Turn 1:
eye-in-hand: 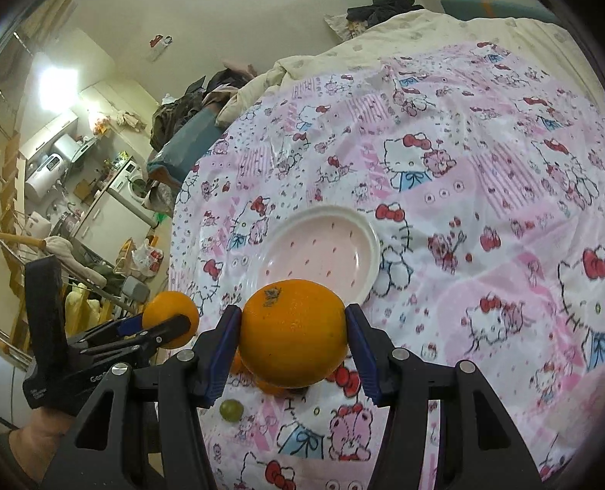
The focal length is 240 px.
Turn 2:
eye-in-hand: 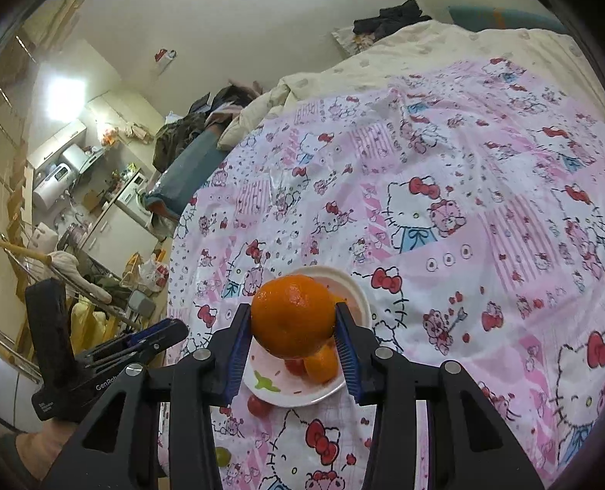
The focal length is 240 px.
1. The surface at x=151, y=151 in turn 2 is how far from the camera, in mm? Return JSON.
{"value_mm": 2527}
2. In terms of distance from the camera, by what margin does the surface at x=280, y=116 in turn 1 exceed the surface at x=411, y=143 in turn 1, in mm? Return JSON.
{"value_mm": 269}
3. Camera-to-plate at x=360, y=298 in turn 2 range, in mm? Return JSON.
{"value_mm": 272}
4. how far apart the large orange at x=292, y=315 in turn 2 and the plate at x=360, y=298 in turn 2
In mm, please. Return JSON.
{"value_mm": 187}
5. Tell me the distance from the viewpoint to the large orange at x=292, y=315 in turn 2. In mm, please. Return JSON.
{"value_mm": 102}
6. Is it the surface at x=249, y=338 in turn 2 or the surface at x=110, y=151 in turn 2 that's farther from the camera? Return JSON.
{"value": "surface at x=110, y=151 in turn 2"}
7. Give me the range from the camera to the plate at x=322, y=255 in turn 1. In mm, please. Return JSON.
{"value_mm": 338}
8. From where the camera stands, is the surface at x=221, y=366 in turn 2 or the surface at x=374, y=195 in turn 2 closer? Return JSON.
{"value": "surface at x=221, y=366 in turn 2"}
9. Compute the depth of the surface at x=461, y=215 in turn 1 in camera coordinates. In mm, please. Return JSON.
{"value_mm": 235}
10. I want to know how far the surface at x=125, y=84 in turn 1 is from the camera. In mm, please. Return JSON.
{"value_mm": 2067}
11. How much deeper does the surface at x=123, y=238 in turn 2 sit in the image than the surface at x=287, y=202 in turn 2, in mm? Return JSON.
{"value_mm": 1554}
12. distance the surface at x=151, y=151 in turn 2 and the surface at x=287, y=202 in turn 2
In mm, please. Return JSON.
{"value_mm": 3067}
